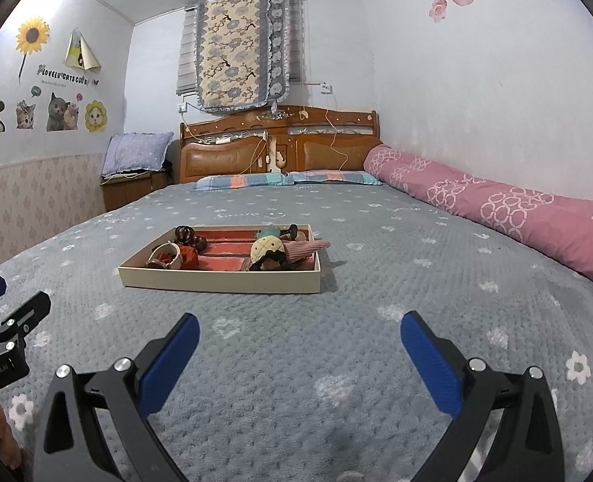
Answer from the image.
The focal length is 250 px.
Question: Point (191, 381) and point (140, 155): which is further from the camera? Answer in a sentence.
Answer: The farther one is point (140, 155).

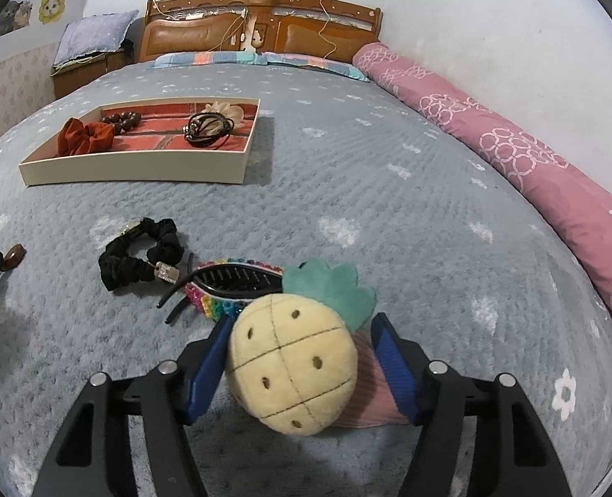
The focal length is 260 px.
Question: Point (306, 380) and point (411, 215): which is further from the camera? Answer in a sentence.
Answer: The farther one is point (411, 215).

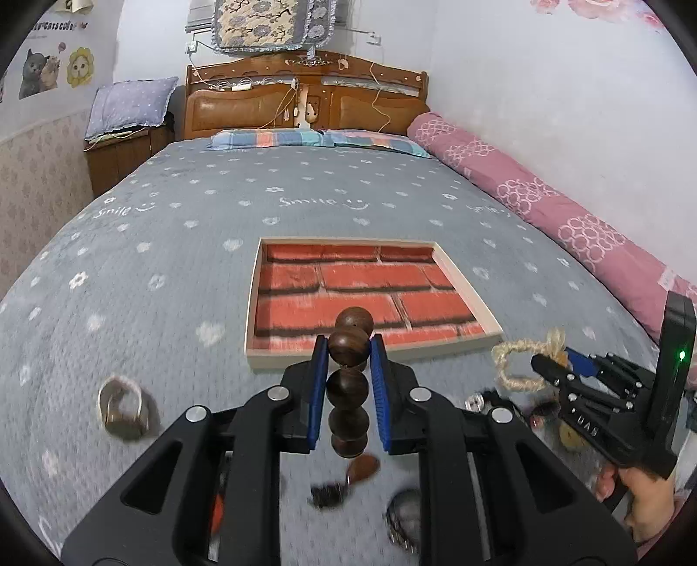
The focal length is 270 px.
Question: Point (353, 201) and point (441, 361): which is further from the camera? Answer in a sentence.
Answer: The farther one is point (353, 201).

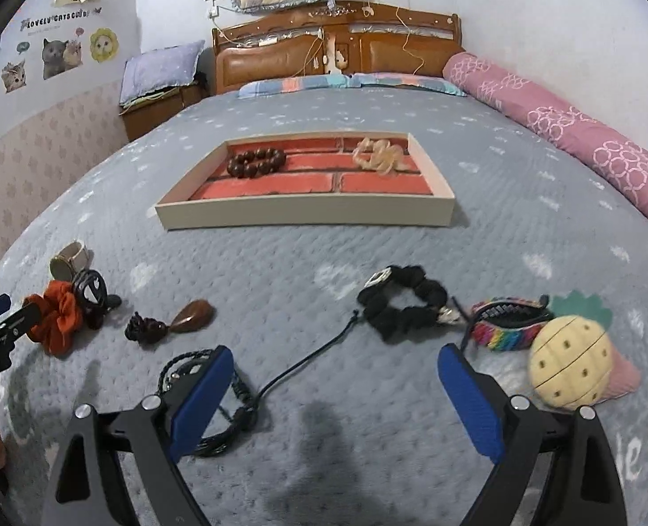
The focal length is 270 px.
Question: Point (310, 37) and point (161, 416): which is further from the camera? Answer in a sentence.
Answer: The farther one is point (310, 37).

